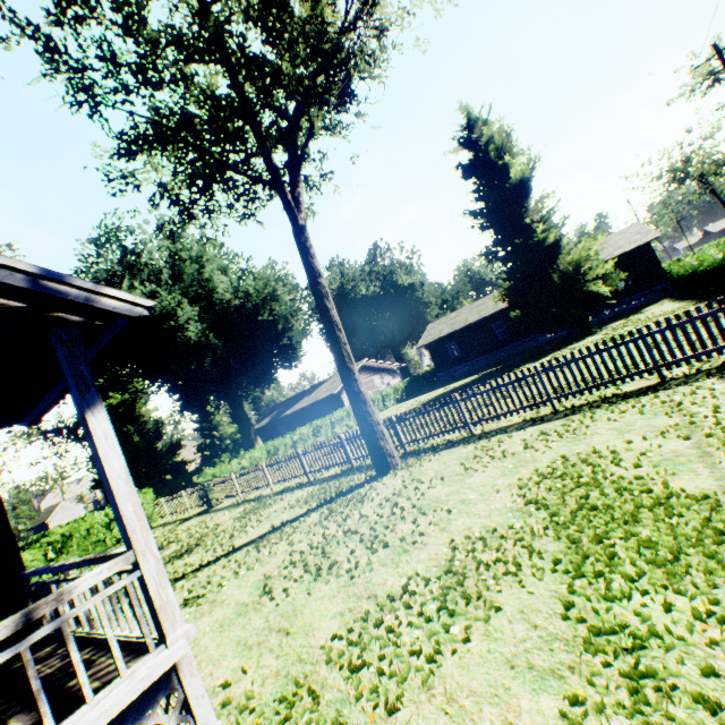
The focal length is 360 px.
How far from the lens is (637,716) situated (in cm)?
234

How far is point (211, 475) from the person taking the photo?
19344mm

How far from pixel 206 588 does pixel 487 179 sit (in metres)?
32.0

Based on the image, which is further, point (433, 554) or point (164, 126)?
point (164, 126)

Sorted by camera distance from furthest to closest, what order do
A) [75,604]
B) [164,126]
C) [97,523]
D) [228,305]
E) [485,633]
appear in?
[228,305], [97,523], [164,126], [75,604], [485,633]

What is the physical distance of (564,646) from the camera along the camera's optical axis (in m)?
3.04

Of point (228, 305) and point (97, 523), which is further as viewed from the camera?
point (228, 305)

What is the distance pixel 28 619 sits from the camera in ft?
9.65

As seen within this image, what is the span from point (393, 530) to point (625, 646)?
428cm

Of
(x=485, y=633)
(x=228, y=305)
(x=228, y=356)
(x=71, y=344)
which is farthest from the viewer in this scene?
(x=228, y=356)

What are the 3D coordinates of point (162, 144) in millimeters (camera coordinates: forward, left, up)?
(9227, 5089, 5550)

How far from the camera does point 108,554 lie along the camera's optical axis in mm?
4094

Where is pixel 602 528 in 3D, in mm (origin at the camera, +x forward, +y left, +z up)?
(4309, -2848, -1973)

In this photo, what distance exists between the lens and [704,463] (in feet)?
15.5

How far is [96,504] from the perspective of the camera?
75.9m

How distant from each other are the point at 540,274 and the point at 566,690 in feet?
96.9

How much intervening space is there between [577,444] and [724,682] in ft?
17.0

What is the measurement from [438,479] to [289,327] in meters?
26.6

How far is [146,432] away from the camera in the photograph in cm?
5225

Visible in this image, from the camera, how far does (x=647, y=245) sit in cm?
2795

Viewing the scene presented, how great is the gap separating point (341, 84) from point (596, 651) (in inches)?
759

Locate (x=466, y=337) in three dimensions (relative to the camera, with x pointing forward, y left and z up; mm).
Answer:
(36281, -10374, 2551)

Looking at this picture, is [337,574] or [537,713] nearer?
[537,713]
